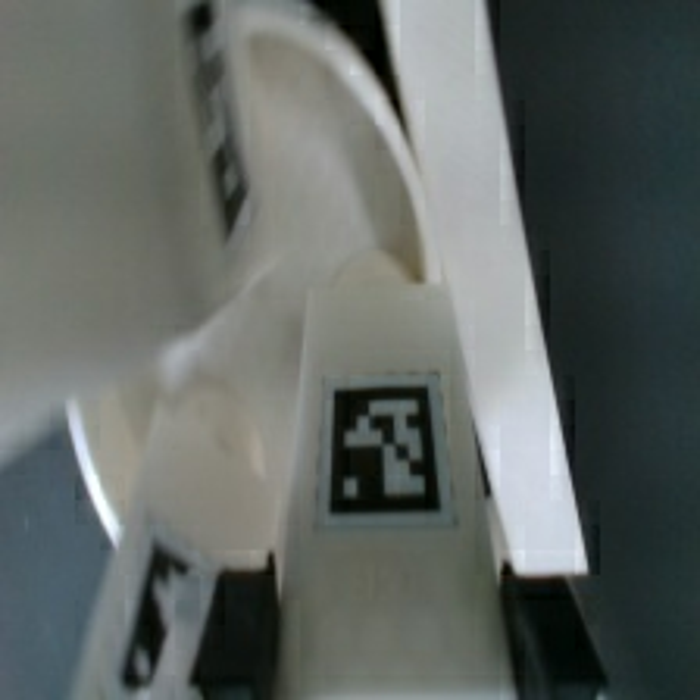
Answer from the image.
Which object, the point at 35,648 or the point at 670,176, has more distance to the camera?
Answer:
The point at 35,648 is further away.
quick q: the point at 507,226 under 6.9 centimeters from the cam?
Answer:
no
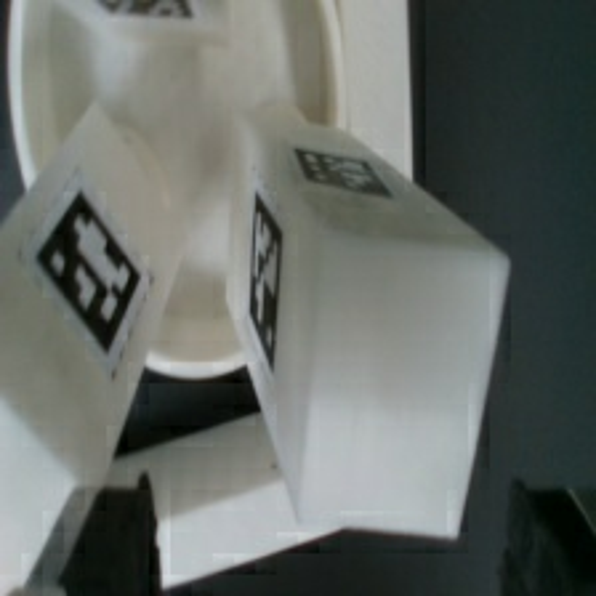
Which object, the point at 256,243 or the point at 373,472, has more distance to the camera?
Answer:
The point at 256,243 is further away.
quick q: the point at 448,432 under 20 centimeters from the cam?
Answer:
yes
